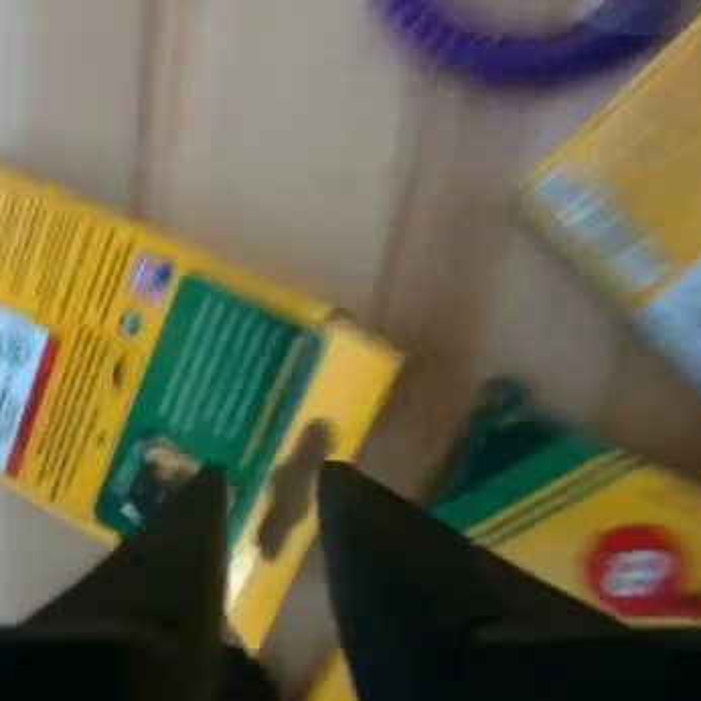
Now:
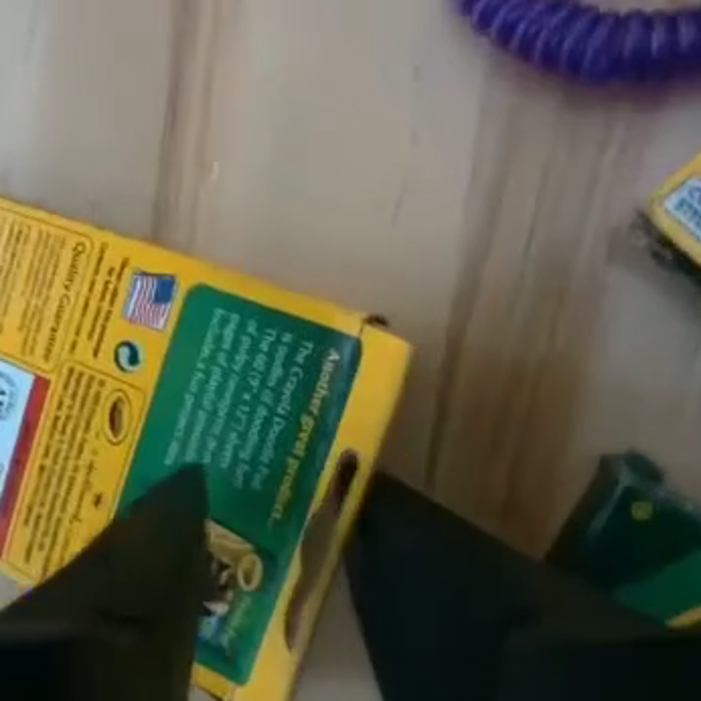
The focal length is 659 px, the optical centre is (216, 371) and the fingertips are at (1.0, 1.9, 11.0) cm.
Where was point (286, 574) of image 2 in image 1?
[255, 501]
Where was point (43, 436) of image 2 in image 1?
[55, 384]
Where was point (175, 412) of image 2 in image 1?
[168, 374]
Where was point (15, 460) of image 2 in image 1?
[30, 402]
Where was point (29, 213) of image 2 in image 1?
[46, 193]
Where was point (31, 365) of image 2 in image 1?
[45, 325]
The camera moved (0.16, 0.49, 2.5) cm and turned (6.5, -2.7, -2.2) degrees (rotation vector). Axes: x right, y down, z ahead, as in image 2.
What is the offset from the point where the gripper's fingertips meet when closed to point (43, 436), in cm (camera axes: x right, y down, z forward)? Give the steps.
Same point in image 1: (55, 384)
Lens distortion: small
Corrected for the turn = (55, 384) rotated by (-6.5, 2.7, 2.2) degrees = (85, 453)
Parallax in x = 85 - 43 = 42 px
Pixels from centre = 85 - 216 = -131 px
Depth = (focal length * move right - pixels from centre * move ahead) / parallax = (659 * 0.16 - (-131) * 2.5) / 42 = (105.44 - (-327.5)) / 42 = 432.94 / 42 = 10.3 cm
Right of the camera = (x - centre x) * depth / focal length = (43 - 216) * 10.3 / 659 = -2.7 cm
Down from the camera = (y - centre y) * depth / focal length = (436 - 371) * 10.3 / 659 = 1.0 cm
Offset = (right, down, depth) - fingertips = (-2.7, 1.0, 10.3) - (1.0, 1.9, 11.0) = (-3.7, -0.9, -0.7) cm
Between the fingers? maybe
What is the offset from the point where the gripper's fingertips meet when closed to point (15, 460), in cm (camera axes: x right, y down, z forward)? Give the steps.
Same point in image 1: (30, 402)
Lens distortion: small
Corrected for the turn = (30, 402) rotated by (-6.5, 2.7, 2.2) degrees = (59, 470)
Parallax in x = 59 - 15 = 44 px
Pixels from centre = 59 - 216 = -157 px
Depth = (focal length * move right - pixels from centre * move ahead) / parallax = (659 * 0.16 - (-157) * 2.5) / 44 = (105.44 - (-392.5)) / 44 = 497.94 / 44 = 11.3 cm
Right of the camera = (x - centre x) * depth / focal length = (15 - 216) * 11.3 / 659 = -3.4 cm
Down from the camera = (y - centre y) * depth / focal length = (460 - 371) * 11.3 / 659 = 1.5 cm
Offset = (right, down, depth) - fingertips = (-3.4, 1.5, 11.3) - (1.0, 1.9, 11.0) = (-4.4, -0.4, 0.3) cm
Between the fingers? maybe
